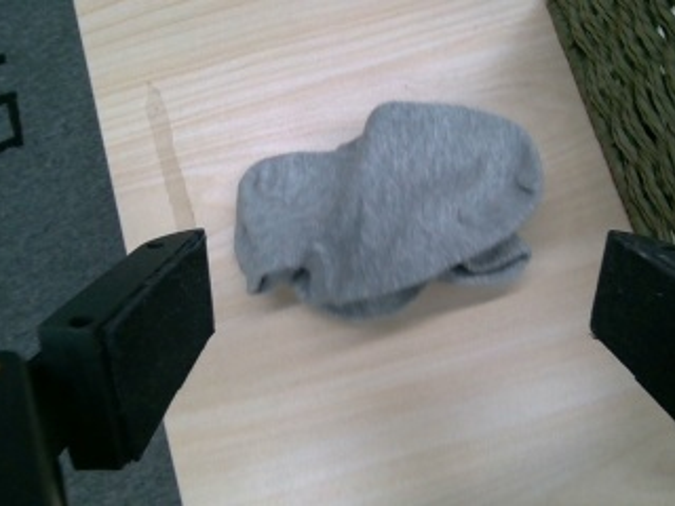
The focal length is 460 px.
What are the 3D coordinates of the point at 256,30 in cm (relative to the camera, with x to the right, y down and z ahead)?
(-4.2, -11.6, 24.1)

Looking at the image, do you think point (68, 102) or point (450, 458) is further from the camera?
point (68, 102)

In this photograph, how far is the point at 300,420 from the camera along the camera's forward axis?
0.695ft

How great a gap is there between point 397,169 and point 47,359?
0.16 m

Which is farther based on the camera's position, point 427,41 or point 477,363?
point 427,41

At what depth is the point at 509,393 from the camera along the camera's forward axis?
0.20m

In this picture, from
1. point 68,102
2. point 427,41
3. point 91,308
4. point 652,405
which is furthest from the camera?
point 68,102

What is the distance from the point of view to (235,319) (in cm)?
22.2

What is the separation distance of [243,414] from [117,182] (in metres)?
0.13

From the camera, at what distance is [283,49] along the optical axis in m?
0.24

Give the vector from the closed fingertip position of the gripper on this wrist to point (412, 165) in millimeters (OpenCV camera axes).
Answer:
(15, -40, 88)

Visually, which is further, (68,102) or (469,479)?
(68,102)

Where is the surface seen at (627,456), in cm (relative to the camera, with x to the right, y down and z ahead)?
(12.8, 9.0, 19.1)

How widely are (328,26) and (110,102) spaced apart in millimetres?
119

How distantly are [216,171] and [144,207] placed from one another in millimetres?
40

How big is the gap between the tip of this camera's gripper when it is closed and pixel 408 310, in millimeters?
105

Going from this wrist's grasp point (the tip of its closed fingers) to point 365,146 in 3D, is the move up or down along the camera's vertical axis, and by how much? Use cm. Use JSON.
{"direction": "up", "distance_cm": 4.9}

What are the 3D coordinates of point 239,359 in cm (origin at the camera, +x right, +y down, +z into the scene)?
(-4.6, 5.0, 21.9)

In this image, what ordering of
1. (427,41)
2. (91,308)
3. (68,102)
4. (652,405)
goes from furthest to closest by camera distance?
1. (68,102)
2. (427,41)
3. (652,405)
4. (91,308)

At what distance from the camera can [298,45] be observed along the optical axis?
0.776ft

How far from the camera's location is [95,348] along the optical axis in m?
0.07

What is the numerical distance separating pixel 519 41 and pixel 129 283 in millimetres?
221

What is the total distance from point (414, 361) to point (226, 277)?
0.10m

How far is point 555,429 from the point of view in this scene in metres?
0.20

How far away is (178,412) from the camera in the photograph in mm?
220

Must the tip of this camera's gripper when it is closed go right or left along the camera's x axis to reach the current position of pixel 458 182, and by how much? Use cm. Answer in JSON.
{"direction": "right", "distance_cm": 3.5}

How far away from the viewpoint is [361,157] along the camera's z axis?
0.662ft
